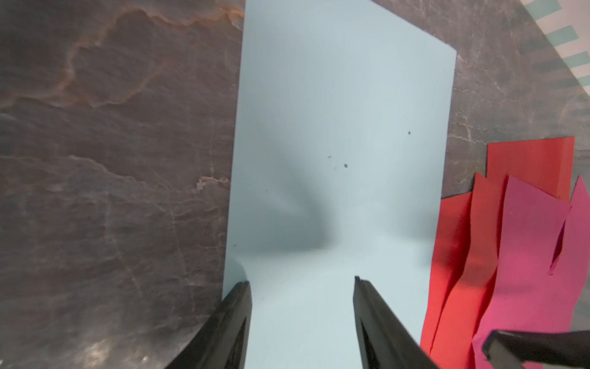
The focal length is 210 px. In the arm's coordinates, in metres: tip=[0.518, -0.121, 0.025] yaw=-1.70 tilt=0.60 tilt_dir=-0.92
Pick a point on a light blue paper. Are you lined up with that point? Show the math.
Light blue paper: pixel (335, 128)
Going straight down, the gripper lands at: (288, 283)
Offset right in the image ≈ 0.028 m
Offset up in the image ≈ 0.075 m
Image right, in the arm's axes = (cos(yaw), sin(yaw)) = (cos(-1.70), sin(-1.70)) = (-0.129, -0.992)
Image up, in the arm's axes = (-sin(yaw), cos(yaw)) = (0.992, -0.129)
Move = offset right × image right + offset up × image up = 0.028 × (-0.129, -0.992) + 0.075 × (0.992, -0.129) = (0.071, -0.037) m
Goal = tip + move = (0.518, -0.121) + (0.071, -0.037) = (0.589, -0.158) m
Distance to move = √(0.071² + (-0.037)²) = 0.080 m
Lined up (within 0.02 m)? 0.080 ≥ 0.02, so no
